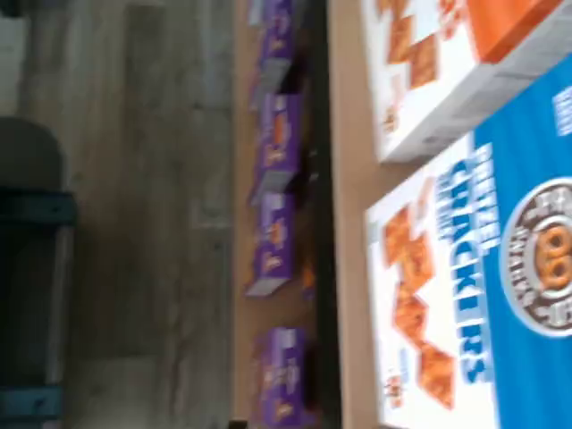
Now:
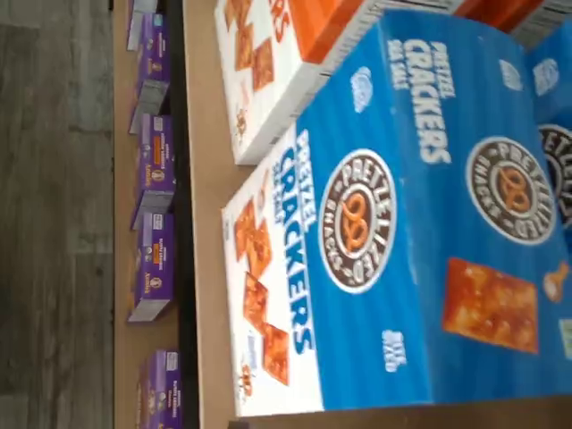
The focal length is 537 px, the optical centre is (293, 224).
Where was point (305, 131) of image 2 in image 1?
[487, 145]
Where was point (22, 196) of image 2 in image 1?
[150, 171]
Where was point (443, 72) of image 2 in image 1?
out of view
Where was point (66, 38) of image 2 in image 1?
[190, 16]
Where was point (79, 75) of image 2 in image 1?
[201, 53]
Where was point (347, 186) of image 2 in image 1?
[544, 216]
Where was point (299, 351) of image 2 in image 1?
[470, 380]
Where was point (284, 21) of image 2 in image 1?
[456, 17]
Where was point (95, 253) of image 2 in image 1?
[214, 227]
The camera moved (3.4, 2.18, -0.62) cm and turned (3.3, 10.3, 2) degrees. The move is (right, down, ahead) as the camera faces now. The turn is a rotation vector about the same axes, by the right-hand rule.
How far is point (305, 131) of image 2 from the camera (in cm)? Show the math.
Match in image 1: (487, 145)
Lens distortion: small
Corrected for the turn = (487, 145) rotated by (-3.3, -10.3, -2) degrees = (380, 175)
Shift in x = 380 - 305 = 75 px
Pixels from centre = 380 - 293 = 87 px
Depth = (focal length * move right - pixels from centre * move ahead) / shift = (537 * 3.4 - 87 * (-0.62)) / 75 = (1825.8 - (-53.94)) / 75 = 1879.74 / 75 = 25.1 cm
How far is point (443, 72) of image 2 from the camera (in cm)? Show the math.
Match in image 1: out of view, so can't triangulate
Estimated depth: about 20.0 cm
